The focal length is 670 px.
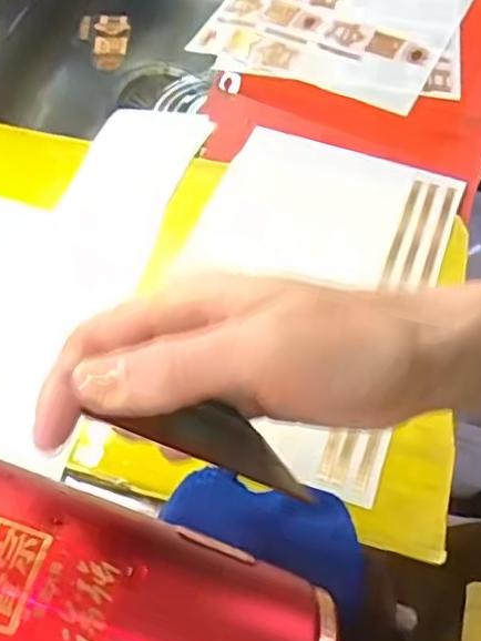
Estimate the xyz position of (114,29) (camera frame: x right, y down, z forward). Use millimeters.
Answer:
(-127, -294, 673)

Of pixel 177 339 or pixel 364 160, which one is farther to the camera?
pixel 364 160

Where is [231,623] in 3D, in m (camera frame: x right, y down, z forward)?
(-0.003, 0.103, 0.231)

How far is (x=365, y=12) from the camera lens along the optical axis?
594mm

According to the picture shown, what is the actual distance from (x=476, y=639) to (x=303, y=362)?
0.394 feet

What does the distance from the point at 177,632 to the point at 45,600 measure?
47mm

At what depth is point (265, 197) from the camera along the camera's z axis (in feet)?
1.686

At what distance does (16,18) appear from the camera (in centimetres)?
70.7

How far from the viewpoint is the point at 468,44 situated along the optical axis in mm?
584

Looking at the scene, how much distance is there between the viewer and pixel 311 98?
0.534m

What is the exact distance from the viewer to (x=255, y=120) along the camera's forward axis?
0.515m

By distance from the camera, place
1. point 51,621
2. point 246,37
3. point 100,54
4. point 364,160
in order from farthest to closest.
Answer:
point 100,54
point 246,37
point 364,160
point 51,621

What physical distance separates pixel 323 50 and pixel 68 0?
32.2 cm

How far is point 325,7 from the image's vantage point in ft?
1.975

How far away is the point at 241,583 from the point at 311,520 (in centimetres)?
8.2

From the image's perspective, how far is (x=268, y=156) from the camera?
498 mm

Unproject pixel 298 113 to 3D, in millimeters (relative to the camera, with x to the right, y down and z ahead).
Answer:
(45, -160, 525)

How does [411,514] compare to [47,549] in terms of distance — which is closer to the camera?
[47,549]

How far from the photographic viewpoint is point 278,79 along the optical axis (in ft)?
1.802

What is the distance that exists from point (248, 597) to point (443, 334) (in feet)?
0.369

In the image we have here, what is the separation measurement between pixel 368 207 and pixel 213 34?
21.2 cm

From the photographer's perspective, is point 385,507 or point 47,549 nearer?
point 47,549

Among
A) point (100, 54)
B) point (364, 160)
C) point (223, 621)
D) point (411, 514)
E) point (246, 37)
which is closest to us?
point (223, 621)
